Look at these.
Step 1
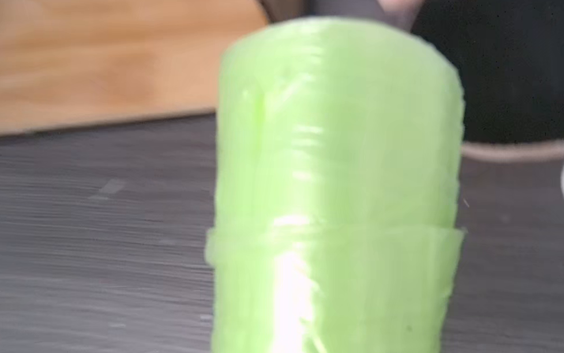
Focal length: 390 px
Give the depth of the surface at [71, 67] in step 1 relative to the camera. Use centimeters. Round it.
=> The surface at [71, 67] in step 1 lies at roughly 31 cm from the camera.
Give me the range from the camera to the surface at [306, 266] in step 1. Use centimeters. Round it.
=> The image puts the surface at [306, 266] in step 1 at a depth of 6 cm.
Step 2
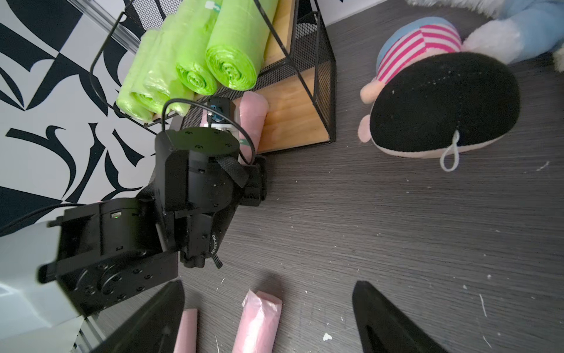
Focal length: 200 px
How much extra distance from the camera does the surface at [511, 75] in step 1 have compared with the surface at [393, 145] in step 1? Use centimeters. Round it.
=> Taking the surface at [393, 145] in step 1 as the reference, the surface at [511, 75] in step 1 is farther away by 7 cm.
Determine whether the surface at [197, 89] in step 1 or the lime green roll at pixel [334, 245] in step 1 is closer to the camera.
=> Depth-wise, of the surface at [197, 89] in step 1 and the lime green roll at pixel [334, 245] in step 1, the nearer is the lime green roll at pixel [334, 245] in step 1.
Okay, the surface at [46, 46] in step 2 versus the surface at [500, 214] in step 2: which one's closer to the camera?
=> When the surface at [46, 46] in step 2 and the surface at [500, 214] in step 2 are compared by distance to the camera, the closer is the surface at [500, 214] in step 2.
